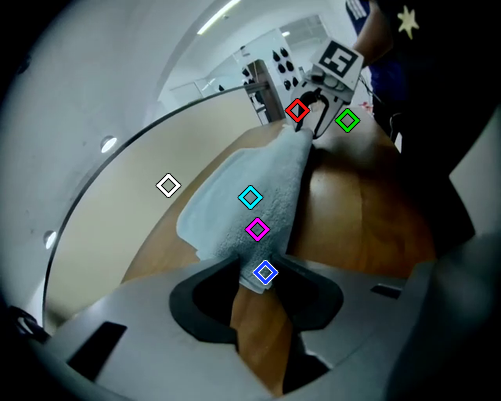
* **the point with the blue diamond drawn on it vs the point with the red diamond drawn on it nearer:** the point with the blue diamond drawn on it
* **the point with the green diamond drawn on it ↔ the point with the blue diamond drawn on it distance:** 45.3 centimetres
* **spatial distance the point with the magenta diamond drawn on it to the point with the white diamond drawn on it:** 40.6 centimetres
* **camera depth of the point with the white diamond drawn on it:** 36.8 centimetres
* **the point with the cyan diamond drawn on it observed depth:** 13.3 centimetres
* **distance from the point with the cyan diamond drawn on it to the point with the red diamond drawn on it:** 22.6 centimetres
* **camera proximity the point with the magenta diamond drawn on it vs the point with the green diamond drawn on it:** the point with the magenta diamond drawn on it
